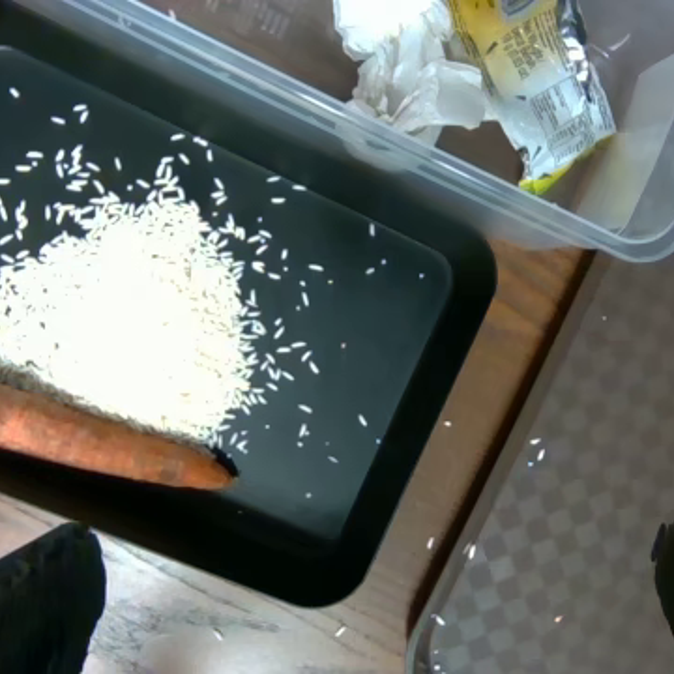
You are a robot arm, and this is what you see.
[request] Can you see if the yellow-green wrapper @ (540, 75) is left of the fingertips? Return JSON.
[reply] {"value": false}
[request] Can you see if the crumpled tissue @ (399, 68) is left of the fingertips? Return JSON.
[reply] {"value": false}
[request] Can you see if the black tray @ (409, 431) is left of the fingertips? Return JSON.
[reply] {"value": false}
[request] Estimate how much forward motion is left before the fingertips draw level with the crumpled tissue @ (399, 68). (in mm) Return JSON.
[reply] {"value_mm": 216}
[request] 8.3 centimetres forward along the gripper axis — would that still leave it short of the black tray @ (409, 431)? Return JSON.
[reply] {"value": true}
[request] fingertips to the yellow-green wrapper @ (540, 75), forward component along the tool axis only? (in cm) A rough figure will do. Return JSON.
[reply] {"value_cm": 24}
